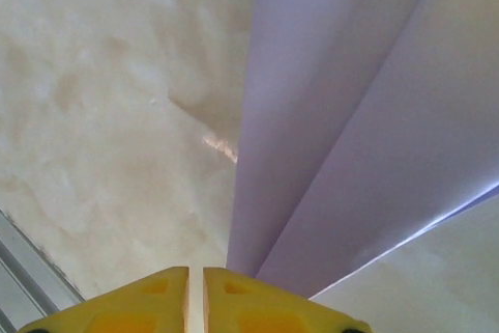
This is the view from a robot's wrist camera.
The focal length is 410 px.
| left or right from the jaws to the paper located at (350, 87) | Right |
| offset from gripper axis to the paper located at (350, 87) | 0.035 m right / 0.041 m up |
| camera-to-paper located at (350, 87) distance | 0.093 m |
